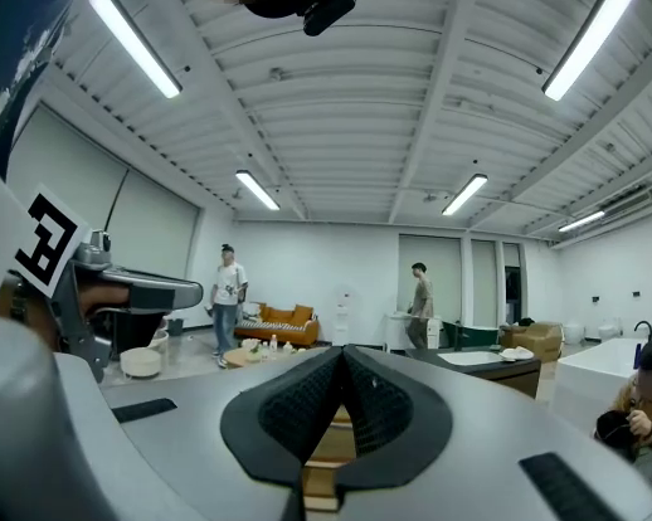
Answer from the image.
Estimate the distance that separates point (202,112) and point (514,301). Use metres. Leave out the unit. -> 6.614
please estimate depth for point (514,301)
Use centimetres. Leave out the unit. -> 325.4
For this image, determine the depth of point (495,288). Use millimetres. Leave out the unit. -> 3384
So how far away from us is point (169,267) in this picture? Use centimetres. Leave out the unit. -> 307.6
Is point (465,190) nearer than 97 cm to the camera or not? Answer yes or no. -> no
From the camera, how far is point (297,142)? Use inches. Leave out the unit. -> 82.5
